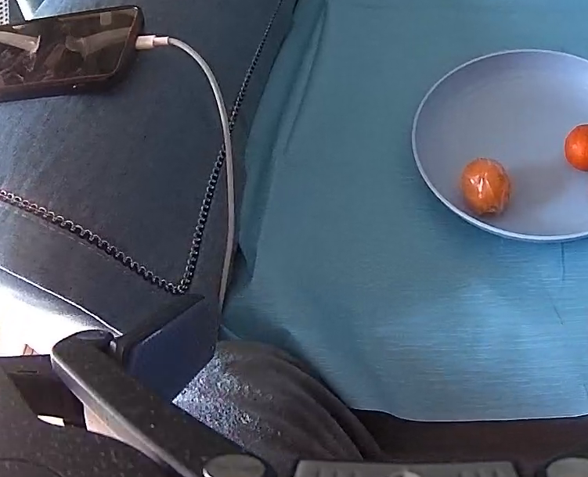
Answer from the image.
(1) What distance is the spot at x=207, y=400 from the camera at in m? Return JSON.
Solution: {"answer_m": 0.33}
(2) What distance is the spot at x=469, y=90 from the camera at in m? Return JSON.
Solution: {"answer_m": 0.46}
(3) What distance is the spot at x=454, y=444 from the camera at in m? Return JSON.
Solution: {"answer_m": 0.34}
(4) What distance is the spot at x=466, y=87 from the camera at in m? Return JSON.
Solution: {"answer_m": 0.46}
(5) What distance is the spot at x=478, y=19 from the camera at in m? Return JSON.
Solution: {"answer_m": 0.53}
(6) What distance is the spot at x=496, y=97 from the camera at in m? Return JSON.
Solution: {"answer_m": 0.45}
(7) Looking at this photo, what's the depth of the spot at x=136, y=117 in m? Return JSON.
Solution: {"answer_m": 0.36}
